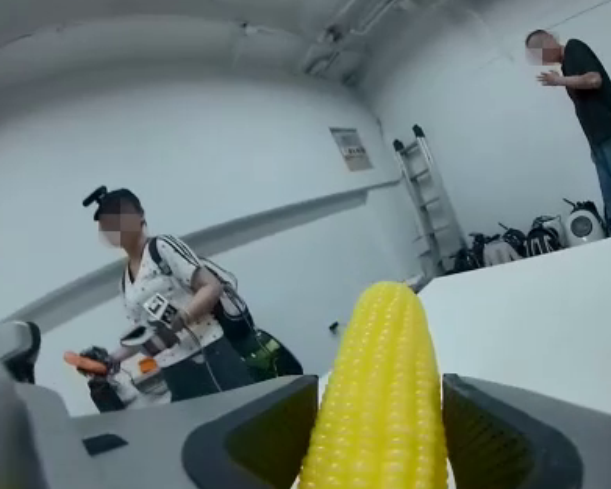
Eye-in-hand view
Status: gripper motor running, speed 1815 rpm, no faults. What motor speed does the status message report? 1815 rpm
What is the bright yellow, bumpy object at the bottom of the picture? It is a corn cob.
Find the depth of the yellow corn cob near (375,469). Report lengths in feet. Reply in plain English. I'd estimate 0.2 feet.
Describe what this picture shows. A gripper's jaws are around a yellow corn cob in a white-walled room, where one person in a cap holds some objects and another person in a dark top stands near a ladder and a row of bags.
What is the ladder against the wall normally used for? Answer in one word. Climbing
